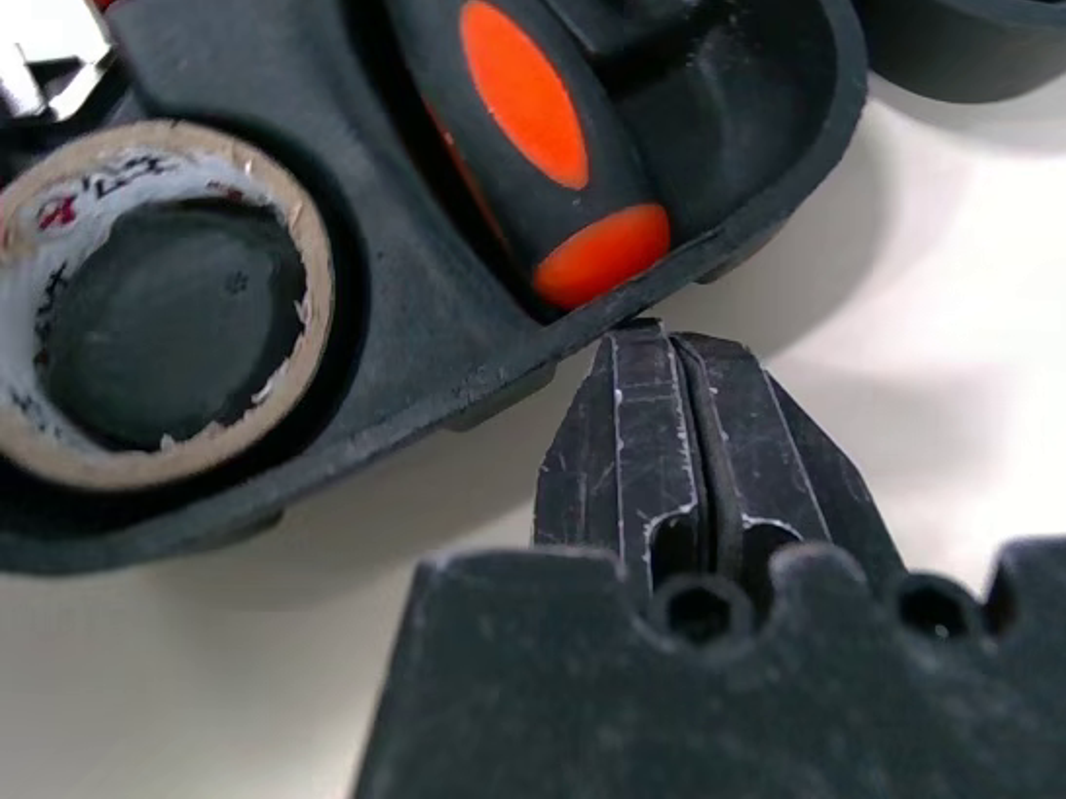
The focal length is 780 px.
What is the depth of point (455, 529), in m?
0.120
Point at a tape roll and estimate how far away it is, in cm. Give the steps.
Pixel: (114, 180)
Endpoints: (167, 121), (167, 482)
Apparent size = 482 - 121 = 361 px
Physical size ≈ 5.3 cm
Distance = focal length * physical size / apparent size = 780 * 5.3 / 361 = 11.5 cm
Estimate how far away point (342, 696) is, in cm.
11.3
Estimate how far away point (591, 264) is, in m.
0.105
